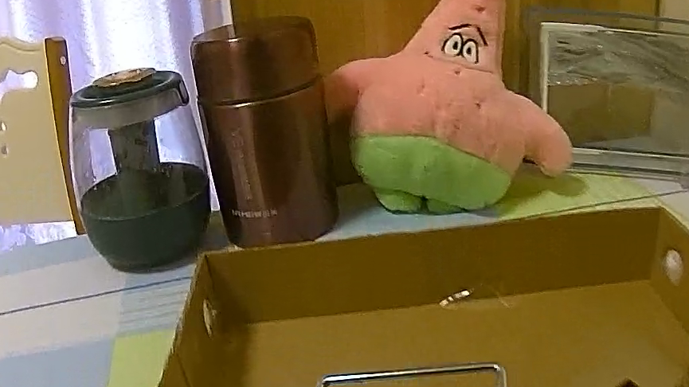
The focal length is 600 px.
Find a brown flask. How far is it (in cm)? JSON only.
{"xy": [260, 88], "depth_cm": 45.2}
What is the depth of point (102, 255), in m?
0.482
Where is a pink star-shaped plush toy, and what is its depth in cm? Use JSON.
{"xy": [440, 139], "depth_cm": 49.2}
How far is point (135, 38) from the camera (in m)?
1.193
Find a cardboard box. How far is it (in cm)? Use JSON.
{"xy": [569, 301], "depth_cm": 42.6}
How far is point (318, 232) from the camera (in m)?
0.530
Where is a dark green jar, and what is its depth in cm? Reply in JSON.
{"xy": [140, 175], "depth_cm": 46.7}
